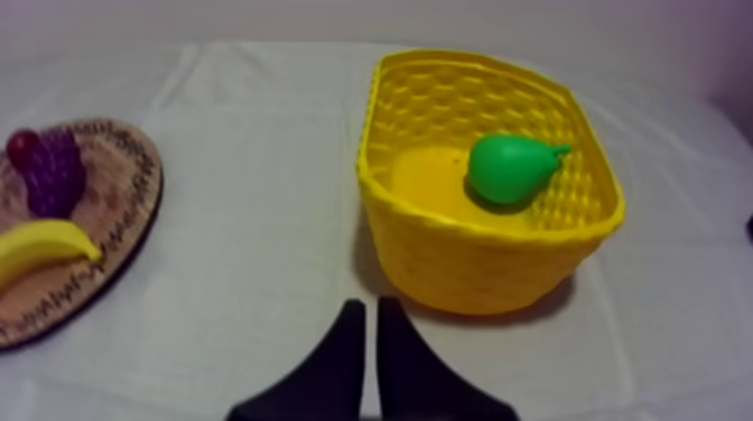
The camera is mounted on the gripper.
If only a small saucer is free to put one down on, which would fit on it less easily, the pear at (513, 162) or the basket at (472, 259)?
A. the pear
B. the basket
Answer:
B.
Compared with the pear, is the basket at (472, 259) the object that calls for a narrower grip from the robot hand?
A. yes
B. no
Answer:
B.
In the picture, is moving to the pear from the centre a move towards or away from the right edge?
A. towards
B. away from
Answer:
A.
